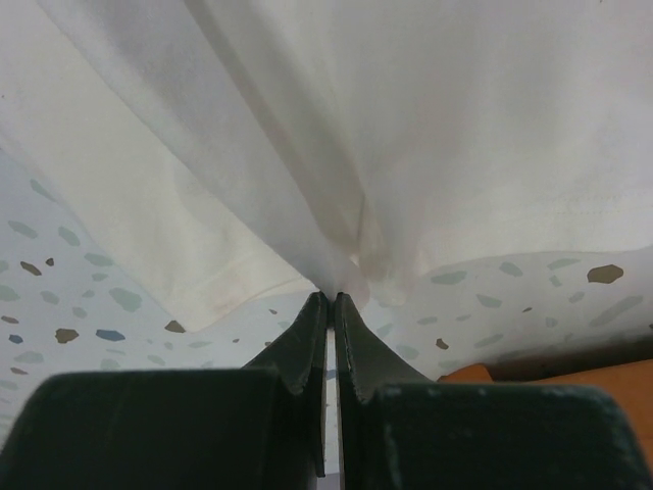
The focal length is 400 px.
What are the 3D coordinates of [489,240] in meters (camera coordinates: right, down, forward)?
(0.068, -0.005, 0.177)

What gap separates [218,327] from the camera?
23.0 centimetres

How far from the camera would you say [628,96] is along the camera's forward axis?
0.136m

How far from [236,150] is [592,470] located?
0.461 ft

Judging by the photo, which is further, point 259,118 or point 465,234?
point 465,234

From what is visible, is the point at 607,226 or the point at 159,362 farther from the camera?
the point at 159,362

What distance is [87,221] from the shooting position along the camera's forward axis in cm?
16.4

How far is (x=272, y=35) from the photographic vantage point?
0.122m

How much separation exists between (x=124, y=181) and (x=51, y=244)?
2.32 inches

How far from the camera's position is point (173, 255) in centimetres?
18.1

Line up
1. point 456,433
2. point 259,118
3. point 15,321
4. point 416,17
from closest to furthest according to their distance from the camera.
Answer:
1. point 456,433
2. point 416,17
3. point 259,118
4. point 15,321

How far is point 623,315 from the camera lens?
230mm

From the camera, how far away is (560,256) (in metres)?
0.193

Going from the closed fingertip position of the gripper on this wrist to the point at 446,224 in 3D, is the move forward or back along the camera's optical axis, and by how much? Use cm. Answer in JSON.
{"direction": "forward", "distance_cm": 2.3}

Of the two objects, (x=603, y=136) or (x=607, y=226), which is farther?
(x=607, y=226)

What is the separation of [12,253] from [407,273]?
0.603ft

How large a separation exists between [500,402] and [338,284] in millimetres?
113

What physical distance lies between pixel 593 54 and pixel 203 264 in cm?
17.0

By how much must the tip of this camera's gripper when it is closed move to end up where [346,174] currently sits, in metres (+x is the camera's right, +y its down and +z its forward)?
(0.006, -0.048, 0.006)

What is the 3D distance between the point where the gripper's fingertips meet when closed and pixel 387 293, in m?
0.051

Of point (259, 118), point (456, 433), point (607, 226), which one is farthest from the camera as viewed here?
point (607, 226)

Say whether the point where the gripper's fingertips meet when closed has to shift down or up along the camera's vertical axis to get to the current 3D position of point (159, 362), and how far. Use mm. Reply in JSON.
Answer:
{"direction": "down", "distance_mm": 54}

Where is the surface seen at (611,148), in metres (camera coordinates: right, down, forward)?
(0.104, -0.039, 0.149)

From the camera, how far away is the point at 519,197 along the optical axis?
16.4 centimetres

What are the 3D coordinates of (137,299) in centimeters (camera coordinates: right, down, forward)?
(-10.5, 2.6, 21.1)

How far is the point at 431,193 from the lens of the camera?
161 millimetres

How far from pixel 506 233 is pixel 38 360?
28.7 centimetres
